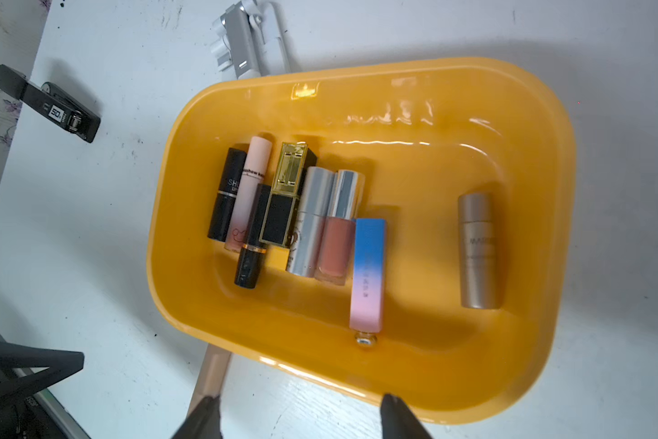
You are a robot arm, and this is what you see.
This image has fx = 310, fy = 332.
[request] Estimate depth: the lipstick at column 221, row 217. Measure in mm. Answer in a sentence.
[reply] The lipstick at column 221, row 217 sits 258 mm from the camera.
[request] Find the distance between the orange storage box and the camera. Measure in mm. Answer in a sentence.
[reply] The estimated depth of the orange storage box from the camera is 194 mm.
[request] Could you work out the distance between the orange storage box at column 447, row 127 and the lipstick at column 221, row 217 in mm? Answer in a sentence.
[reply] From the orange storage box at column 447, row 127 to the lipstick at column 221, row 217 it is 179 mm.
